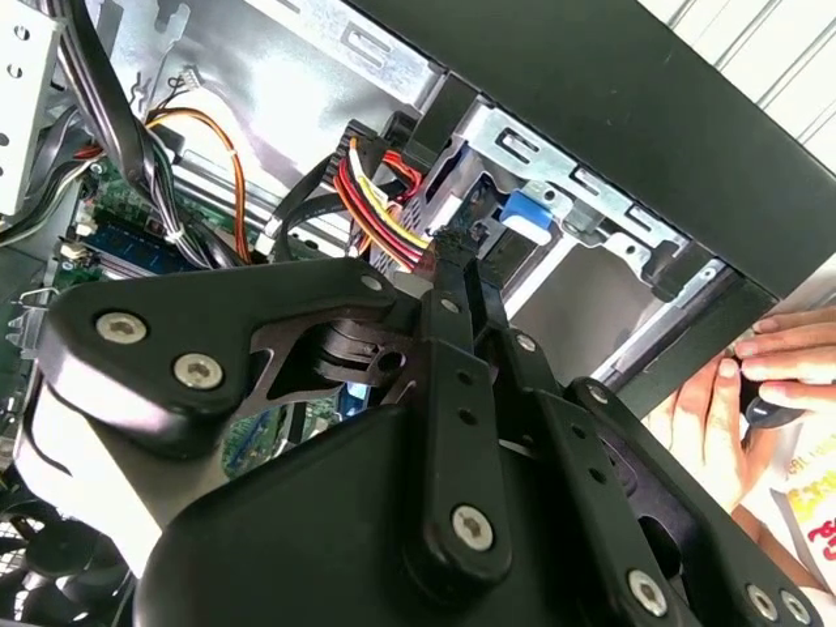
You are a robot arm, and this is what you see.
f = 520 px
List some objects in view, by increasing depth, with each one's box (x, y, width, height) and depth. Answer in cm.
1. blue plastic latch: [500, 191, 53, 55]; 16.0 cm
2. multicolored power cable: [334, 140, 94, 130]; 16.5 cm
3. orange wire: [146, 107, 106, 157]; 27.7 cm
4. black cable bundle: [0, 161, 80, 86]; 29.8 cm
5. black computer fan: [0, 489, 129, 138]; 32.4 cm

